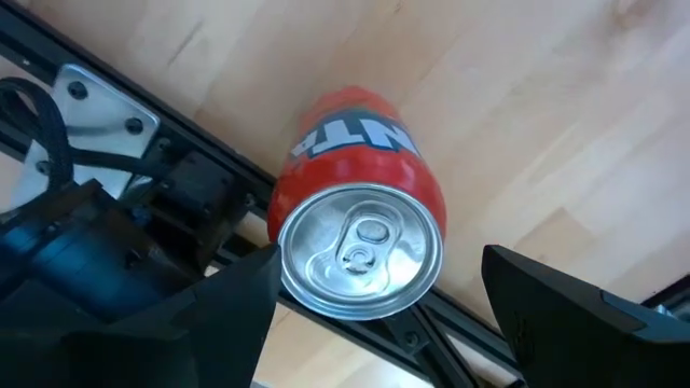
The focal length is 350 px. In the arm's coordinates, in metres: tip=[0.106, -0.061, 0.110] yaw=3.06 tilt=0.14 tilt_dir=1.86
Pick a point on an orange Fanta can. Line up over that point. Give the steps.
Orange Fanta can: at (358, 243)
Where the gripper would land: (378, 249)
Offset right in the image ≈ -0.006 m
Offset up in the image ≈ 0.003 m
Image right, in the arm's axes = (cos(yaw), sin(yaw)) = (cos(3.06), sin(3.06)) = (-0.997, 0.082)
Image up, in the arm's axes = (-sin(yaw), cos(yaw)) = (-0.082, -0.997)
Move = offset right * image right + offset up * image up = -0.006 * (-0.997, 0.082) + 0.003 * (-0.082, -0.997) = (0.006, -0.003) m
Goal = tip + move = (0.106, -0.061) + (0.006, -0.003) = (0.112, -0.064) m
Length of the move = sqrt(0.006^2 + (-0.003)^2) = 0.007 m
Lined up to begin with (within 0.02 m)? 0.007 < 0.02, so yes
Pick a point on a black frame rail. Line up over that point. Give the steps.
Black frame rail: at (163, 120)
Where the gripper would land: (378, 249)
Offset right in the image ≈ -0.108 m
Offset up in the image ≈ 0.017 m
Image right, in the arm's axes = (cos(yaw), sin(yaw)) = (cos(3.06), sin(3.06)) = (-0.997, 0.082)
Image up, in the arm's axes = (-sin(yaw), cos(yaw)) = (-0.082, -0.997)
Move = offset right * image right + offset up * image up = -0.108 * (-0.997, 0.082) + 0.017 * (-0.082, -0.997) = (0.106, -0.026) m
Goal = tip + move = (0.106, -0.061) + (0.106, -0.026) = (0.212, -0.087) m
Length of the move = sqrt(0.106^2 + (-0.026)^2) = 0.109 m
Lined up to begin with (within 0.02 m)? 0.109 >= 0.02, so no
